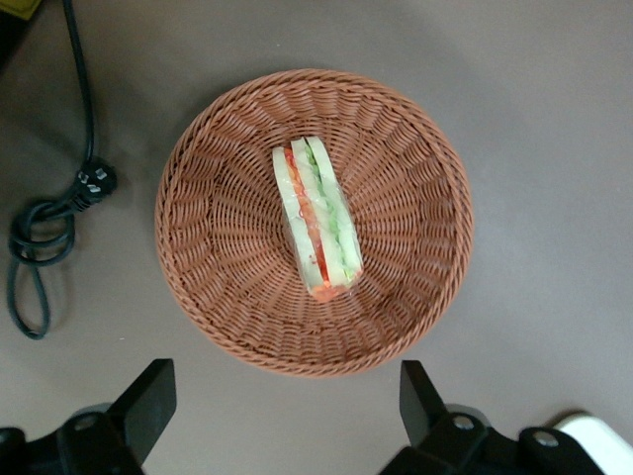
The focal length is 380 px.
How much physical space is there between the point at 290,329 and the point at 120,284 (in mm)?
197

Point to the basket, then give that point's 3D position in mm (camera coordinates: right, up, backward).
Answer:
[209,227], at (-114, 16, -397)

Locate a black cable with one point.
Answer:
[44,233]

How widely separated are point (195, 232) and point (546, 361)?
1.406 feet

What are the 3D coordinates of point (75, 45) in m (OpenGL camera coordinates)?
(-0.230, 0.186, -0.360)

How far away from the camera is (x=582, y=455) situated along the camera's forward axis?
0.298 ft

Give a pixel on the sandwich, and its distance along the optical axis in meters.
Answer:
(316,219), 0.305 meters

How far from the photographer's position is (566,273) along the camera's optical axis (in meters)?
0.424

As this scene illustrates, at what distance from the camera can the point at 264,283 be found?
412mm

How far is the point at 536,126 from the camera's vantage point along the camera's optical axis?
382 mm

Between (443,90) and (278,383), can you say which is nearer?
(443,90)

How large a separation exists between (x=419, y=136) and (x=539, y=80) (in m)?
0.146

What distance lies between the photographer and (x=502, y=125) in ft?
1.252

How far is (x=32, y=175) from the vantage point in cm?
39.5

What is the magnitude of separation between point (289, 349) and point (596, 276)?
35.0 centimetres

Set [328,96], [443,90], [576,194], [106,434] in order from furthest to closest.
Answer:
[576,194] > [443,90] > [328,96] > [106,434]

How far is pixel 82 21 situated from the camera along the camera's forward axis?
35.8 centimetres

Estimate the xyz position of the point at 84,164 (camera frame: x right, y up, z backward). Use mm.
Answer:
(-234, 78, -379)

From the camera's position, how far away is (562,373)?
45.8cm
